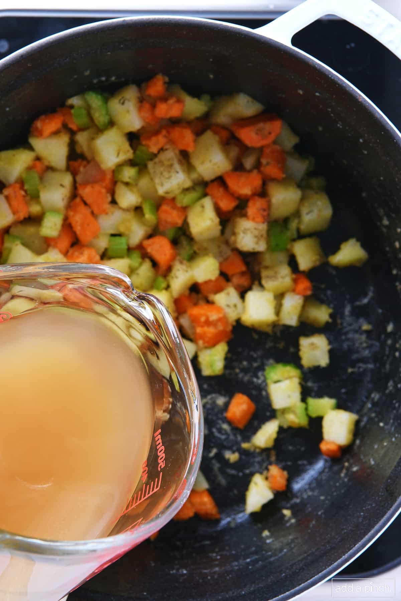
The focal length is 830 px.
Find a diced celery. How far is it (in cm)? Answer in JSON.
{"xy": [98, 109], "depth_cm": 43.1}
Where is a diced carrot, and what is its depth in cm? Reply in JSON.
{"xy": [258, 130], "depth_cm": 43.9}
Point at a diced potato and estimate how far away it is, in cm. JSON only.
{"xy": [234, 109], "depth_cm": 43.9}
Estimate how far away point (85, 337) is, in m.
0.361
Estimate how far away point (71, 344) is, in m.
0.359
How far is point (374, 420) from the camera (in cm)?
45.4
